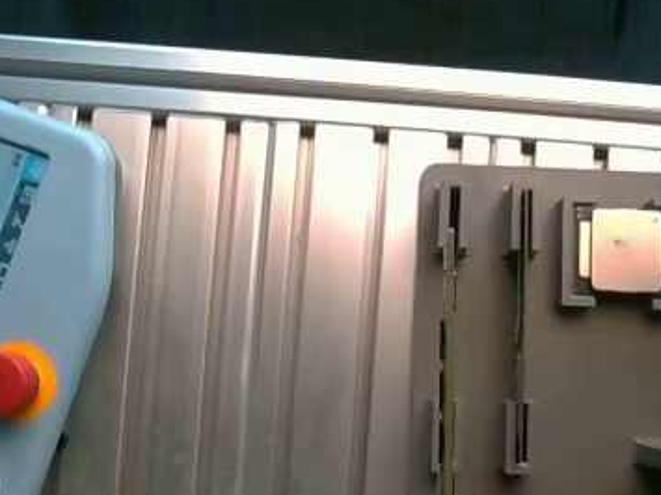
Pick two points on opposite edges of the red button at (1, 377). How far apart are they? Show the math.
True size ≈ 2.9 cm
Edges: (1, 352), (1, 417)
Size in pixels = 417 - 352 = 65 px
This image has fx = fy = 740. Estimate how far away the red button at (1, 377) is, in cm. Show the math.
Distance = focal length · true size / size in pixels = 740 · 2.9 / 65 = 33.0 cm
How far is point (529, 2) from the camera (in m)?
1.289
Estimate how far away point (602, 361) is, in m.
0.384
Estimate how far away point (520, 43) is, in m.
1.282
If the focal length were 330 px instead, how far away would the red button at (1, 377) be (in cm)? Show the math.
Distance = focal length · true size / size in pixels = 330 · 2.9 / 65 = 14.7 cm
